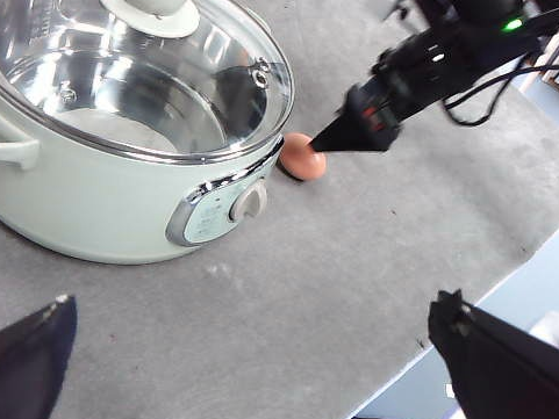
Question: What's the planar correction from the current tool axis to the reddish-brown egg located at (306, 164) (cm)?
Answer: 5.2 centimetres right, 8.0 centimetres down

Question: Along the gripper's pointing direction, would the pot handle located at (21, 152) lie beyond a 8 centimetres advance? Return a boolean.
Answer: true

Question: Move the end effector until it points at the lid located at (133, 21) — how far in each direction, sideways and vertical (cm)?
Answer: 7.9 centimetres left, 6.3 centimetres up

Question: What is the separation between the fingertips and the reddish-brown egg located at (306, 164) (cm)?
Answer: approximately 42.3 centimetres

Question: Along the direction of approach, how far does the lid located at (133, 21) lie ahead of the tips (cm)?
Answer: approximately 24.8 centimetres

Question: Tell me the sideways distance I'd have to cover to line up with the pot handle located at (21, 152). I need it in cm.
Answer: 13.9 centimetres left

